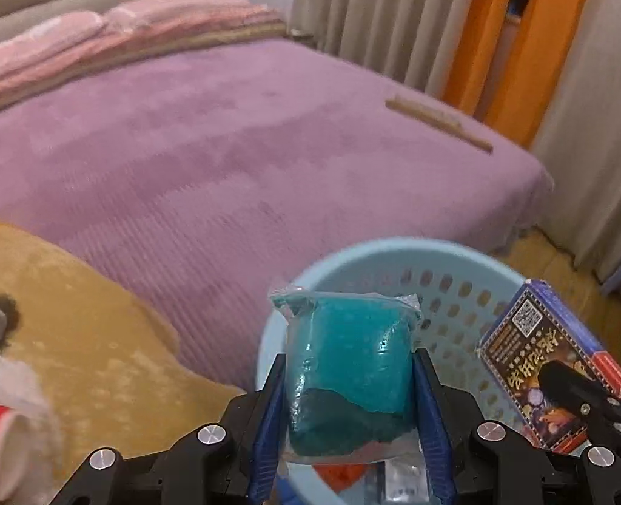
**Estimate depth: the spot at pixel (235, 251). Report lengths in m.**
It's about 0.531 m away.

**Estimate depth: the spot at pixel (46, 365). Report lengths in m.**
It's about 0.173 m away.

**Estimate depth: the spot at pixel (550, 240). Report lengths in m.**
It's about 1.536 m away.

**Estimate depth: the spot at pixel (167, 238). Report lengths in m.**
It's about 0.538 m away.

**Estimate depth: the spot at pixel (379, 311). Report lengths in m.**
It's about 0.114 m away.

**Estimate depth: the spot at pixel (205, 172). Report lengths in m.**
It's about 0.676 m away.

